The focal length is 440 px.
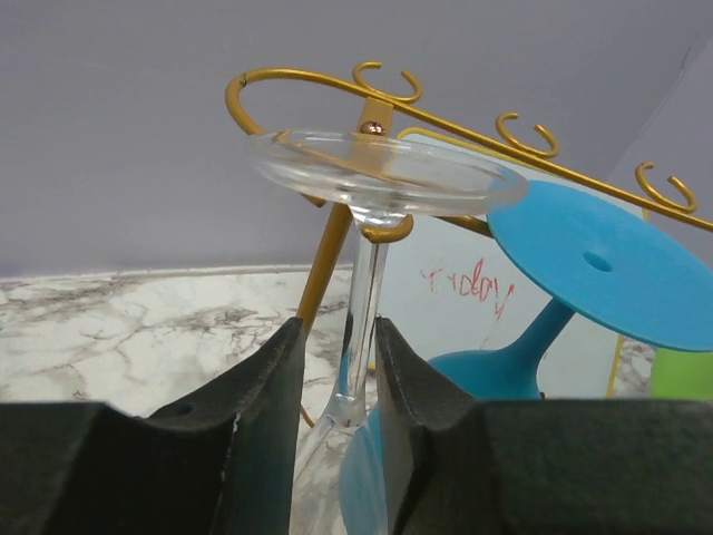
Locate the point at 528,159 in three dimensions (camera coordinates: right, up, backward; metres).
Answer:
(0.077, 0.052, -0.199)

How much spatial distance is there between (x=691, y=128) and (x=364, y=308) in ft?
2.83

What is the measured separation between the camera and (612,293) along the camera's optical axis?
0.369 ft

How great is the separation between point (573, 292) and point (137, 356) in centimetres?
43.8

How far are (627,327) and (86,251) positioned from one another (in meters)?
0.54

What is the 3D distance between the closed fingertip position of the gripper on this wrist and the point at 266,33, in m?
0.37

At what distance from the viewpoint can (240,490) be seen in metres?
0.06

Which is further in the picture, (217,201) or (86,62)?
(217,201)

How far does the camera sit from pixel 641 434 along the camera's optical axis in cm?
3.2

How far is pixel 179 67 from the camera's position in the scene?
399 mm

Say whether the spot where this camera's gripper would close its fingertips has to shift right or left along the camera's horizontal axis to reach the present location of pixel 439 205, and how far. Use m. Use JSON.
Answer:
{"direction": "right", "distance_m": 0.026}

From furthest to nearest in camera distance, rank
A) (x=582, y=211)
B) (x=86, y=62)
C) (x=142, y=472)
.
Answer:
(x=86, y=62) > (x=582, y=211) > (x=142, y=472)

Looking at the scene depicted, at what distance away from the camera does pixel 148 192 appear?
1.544 feet

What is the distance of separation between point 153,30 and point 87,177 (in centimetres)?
16.1

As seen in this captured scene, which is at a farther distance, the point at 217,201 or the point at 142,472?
the point at 217,201

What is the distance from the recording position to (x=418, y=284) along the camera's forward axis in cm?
50.3

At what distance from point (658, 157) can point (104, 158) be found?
2.845 feet

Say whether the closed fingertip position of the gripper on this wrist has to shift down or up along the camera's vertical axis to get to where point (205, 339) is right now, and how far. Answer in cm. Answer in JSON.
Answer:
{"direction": "down", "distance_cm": 5.4}

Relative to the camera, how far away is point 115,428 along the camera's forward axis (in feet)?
0.12

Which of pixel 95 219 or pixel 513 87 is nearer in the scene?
pixel 95 219

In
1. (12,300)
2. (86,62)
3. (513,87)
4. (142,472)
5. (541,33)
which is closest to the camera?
(142,472)

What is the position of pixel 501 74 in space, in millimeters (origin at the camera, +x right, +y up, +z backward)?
(185, 259, -565)

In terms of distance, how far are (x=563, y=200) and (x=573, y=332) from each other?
1.506 feet

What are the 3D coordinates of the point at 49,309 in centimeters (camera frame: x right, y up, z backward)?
(-32.1, -3.8, -44.6)

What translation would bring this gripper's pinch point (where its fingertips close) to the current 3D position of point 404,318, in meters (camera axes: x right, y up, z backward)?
(0.058, -0.033, -0.352)

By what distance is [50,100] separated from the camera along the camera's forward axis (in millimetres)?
375

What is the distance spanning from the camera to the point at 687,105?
28.78 inches
